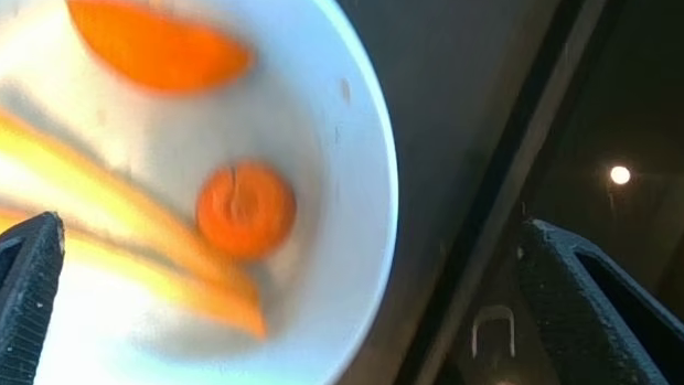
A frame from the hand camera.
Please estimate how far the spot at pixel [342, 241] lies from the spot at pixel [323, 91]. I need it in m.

Around 0.034m

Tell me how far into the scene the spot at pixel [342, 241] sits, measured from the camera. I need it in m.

Around 0.163m

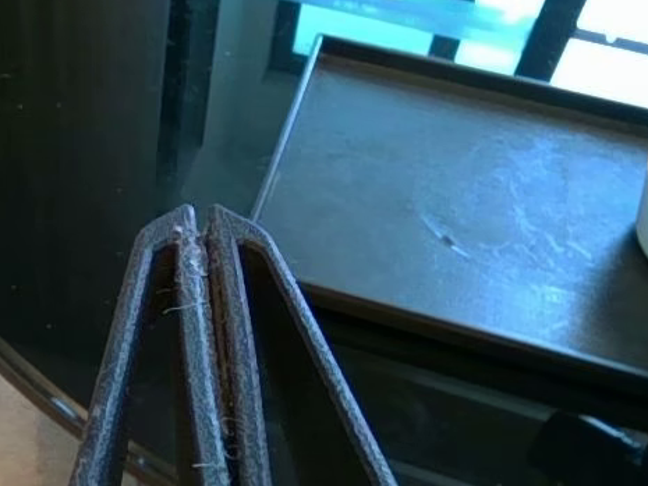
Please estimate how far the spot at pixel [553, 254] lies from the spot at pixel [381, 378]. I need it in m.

Around 0.146m

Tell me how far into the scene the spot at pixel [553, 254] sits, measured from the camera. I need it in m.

Around 0.563m

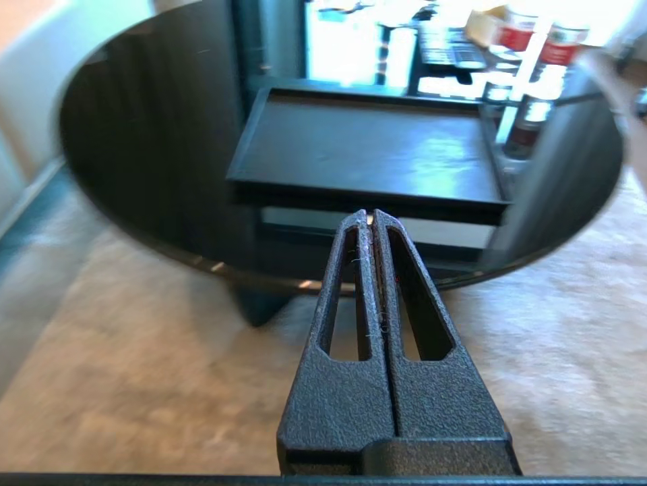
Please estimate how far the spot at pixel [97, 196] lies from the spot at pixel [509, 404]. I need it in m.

Around 0.785m

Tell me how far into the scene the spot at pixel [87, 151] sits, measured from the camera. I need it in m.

Around 0.610m

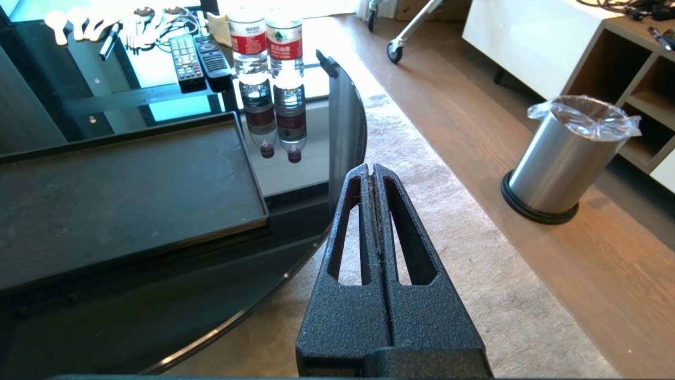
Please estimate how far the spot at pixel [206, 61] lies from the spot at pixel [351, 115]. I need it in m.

Around 0.334m

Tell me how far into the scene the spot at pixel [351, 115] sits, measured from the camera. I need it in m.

Around 0.633m

